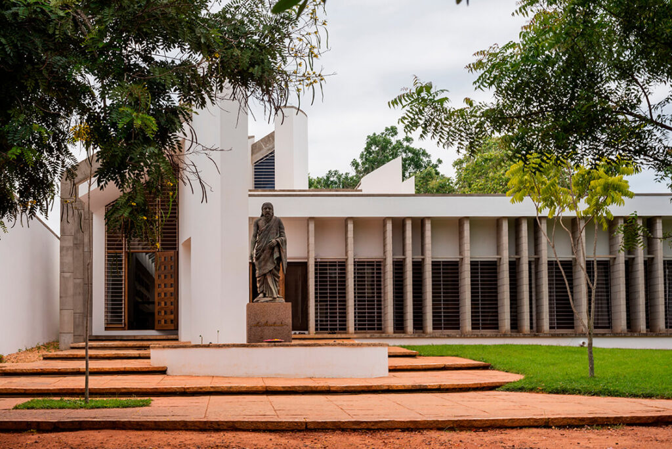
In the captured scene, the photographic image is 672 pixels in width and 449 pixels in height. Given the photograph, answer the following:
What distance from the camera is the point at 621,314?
1873cm

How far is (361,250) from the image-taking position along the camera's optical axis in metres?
19.3

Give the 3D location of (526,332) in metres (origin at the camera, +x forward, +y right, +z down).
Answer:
(18.58, 4.98, 2.82)

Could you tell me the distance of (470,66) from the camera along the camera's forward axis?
216 inches

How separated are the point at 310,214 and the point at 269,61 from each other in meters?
12.8

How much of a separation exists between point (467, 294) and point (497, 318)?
1.16m

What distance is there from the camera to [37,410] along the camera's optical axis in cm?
777

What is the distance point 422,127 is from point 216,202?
863cm

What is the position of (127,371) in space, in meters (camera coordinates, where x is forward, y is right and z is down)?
(11.82, -3.46, 2.45)

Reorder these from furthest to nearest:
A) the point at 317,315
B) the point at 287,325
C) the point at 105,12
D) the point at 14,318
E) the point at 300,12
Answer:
the point at 317,315 > the point at 14,318 > the point at 287,325 > the point at 105,12 > the point at 300,12

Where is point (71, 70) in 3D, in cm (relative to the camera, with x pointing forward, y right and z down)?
(493, -184, -107)

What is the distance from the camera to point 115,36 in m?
5.08

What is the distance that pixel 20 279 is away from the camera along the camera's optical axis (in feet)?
53.7

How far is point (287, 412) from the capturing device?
783 cm

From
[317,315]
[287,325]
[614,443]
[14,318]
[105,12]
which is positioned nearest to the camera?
[105,12]

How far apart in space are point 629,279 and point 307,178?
1099 centimetres

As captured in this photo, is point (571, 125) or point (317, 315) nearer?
point (571, 125)

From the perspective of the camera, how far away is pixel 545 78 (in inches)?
203

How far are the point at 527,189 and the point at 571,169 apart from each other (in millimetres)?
814

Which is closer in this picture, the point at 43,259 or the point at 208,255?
the point at 208,255

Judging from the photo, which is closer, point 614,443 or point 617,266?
point 614,443

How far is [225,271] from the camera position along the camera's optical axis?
13258 millimetres

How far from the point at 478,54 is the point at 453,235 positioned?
14.1 meters
